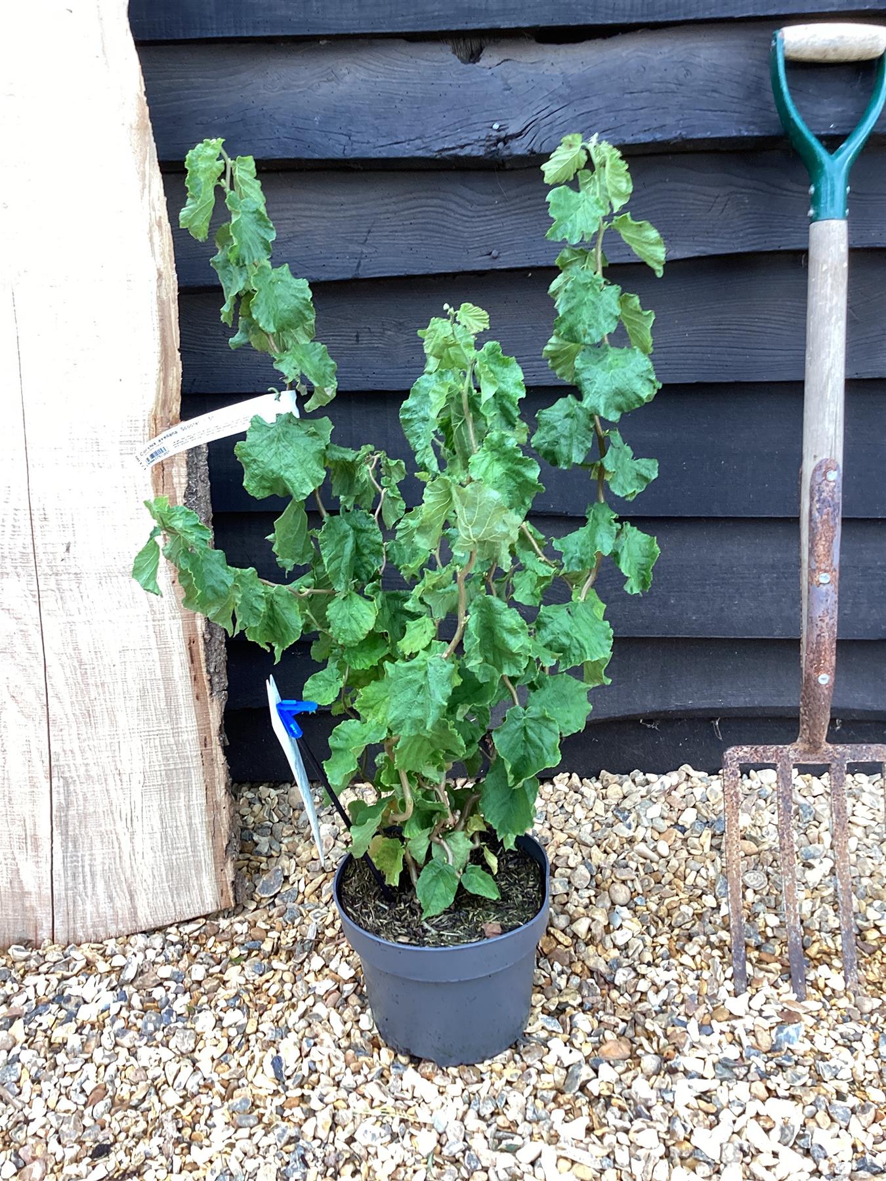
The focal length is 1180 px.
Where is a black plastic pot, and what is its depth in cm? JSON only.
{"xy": [451, 985], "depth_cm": 121.9}
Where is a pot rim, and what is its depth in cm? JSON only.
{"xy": [455, 946], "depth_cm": 118.9}
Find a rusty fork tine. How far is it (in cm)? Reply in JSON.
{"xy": [843, 868], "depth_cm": 136.4}
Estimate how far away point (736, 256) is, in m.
1.463
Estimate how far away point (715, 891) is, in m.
1.493
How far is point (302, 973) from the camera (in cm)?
141.8
